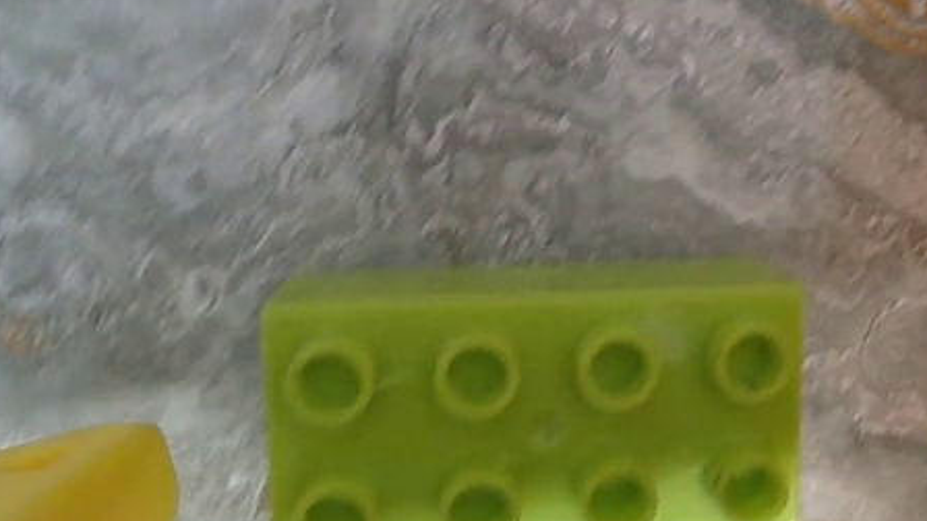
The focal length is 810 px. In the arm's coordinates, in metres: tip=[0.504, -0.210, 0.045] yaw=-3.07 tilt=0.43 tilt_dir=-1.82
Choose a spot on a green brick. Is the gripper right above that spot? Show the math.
Green brick: pixel (468, 412)
Going straight down, the gripper lands at: (573, 465)
Offset right in the image ≈ -0.012 m
Offset up in the image ≈ 0.008 m
Image right, in the arm's axes = (cos(yaw), sin(yaw)) = (cos(-3.07), sin(-3.07)) = (-0.997, -0.072)
Image up, in the arm's axes = (-sin(yaw), cos(yaw)) = (0.072, -0.997)
Move = offset right × image right + offset up × image up = -0.012 × (-0.997, -0.072) + 0.008 × (0.072, -0.997) = (0.013, -0.007) m
Target = tip + move = (0.504, -0.210) + (0.013, -0.007) = (0.517, -0.217) m
Distance to move = √(0.013² + (-0.007)²) = 0.015 m
Lined up (within 0.02 m)? 0.015 < 0.02, so yes
